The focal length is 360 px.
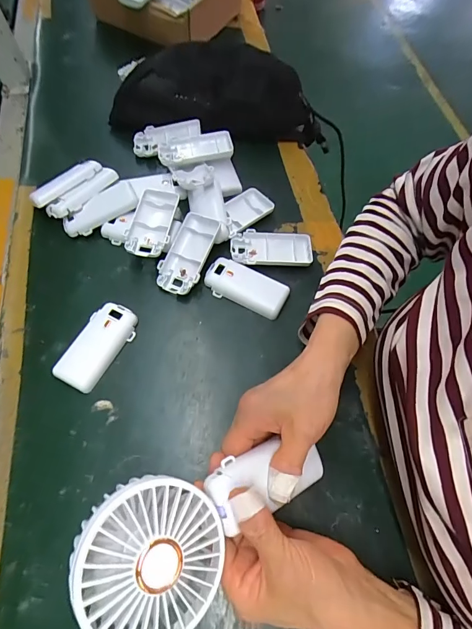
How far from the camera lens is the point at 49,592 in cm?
28.8

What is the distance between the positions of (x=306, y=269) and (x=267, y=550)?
29.8 centimetres

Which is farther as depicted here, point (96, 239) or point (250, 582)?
point (96, 239)

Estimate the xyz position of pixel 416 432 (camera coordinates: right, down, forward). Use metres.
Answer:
(0.123, 0.080, 0.247)

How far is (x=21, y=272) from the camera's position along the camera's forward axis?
0.419m

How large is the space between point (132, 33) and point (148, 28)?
53 mm

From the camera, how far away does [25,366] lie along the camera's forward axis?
37.1cm

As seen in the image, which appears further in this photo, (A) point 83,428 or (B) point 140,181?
(B) point 140,181

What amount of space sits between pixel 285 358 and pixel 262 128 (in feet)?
1.245

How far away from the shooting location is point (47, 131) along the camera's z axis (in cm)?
65.2

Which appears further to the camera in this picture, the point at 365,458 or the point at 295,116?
the point at 295,116

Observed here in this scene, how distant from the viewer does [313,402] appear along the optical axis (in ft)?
0.844

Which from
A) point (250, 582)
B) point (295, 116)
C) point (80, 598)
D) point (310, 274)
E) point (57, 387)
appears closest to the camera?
point (80, 598)

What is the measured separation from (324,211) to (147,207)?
229 millimetres

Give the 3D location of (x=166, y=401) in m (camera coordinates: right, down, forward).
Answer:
(-0.069, 0.086, 0.359)

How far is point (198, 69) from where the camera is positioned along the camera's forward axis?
515mm

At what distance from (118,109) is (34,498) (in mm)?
497

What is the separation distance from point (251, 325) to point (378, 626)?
26.3cm

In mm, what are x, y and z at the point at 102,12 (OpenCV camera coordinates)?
(-245, -555, 667)

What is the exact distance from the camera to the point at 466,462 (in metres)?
0.229

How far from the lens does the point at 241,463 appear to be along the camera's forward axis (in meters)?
0.260

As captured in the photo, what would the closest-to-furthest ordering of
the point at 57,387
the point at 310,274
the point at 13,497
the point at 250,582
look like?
the point at 250,582 < the point at 13,497 < the point at 57,387 < the point at 310,274

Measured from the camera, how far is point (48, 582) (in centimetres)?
29.0
